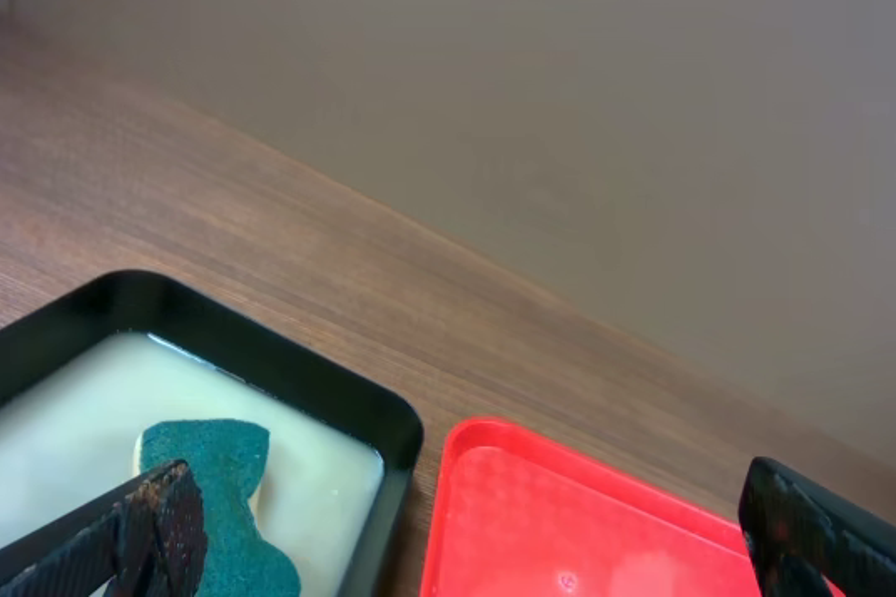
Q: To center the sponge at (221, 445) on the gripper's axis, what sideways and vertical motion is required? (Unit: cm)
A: 11.0 to the left, 9.1 down
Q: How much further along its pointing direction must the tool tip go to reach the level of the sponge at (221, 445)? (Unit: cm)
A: 11.4
